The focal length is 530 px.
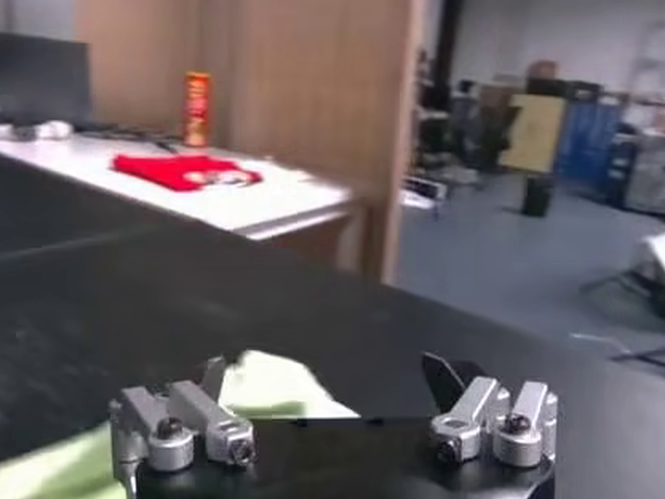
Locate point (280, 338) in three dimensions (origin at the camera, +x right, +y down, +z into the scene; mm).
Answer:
(-48, 81, 478)

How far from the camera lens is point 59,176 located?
0.978 meters

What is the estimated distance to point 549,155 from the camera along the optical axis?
25.193ft

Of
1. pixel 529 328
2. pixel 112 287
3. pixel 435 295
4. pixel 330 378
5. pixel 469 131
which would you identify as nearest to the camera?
pixel 330 378

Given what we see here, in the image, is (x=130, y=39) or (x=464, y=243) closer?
(x=130, y=39)

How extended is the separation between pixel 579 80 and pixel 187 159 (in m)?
7.334

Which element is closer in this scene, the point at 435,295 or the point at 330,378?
the point at 330,378

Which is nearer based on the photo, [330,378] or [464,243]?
[330,378]

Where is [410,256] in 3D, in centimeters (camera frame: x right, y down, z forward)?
(49.1, 4.5, 341.2)

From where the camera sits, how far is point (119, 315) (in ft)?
1.555

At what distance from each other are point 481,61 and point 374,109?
670.5 centimetres

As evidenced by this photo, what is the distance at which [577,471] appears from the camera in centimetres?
35.4

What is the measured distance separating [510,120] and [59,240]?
7855mm

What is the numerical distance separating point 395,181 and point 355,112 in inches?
20.22

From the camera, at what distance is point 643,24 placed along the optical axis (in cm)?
680.2

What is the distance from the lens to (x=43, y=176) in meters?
0.965

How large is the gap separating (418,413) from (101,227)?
20.50 inches

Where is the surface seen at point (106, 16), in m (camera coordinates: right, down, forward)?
(-0.819, -0.842, 1.834)

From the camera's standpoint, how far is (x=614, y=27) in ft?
22.672

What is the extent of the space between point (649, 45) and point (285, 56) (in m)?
7.060

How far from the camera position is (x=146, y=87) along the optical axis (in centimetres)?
193.5

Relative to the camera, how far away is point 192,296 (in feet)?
1.761

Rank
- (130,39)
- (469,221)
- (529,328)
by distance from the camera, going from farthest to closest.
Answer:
(469,221), (529,328), (130,39)
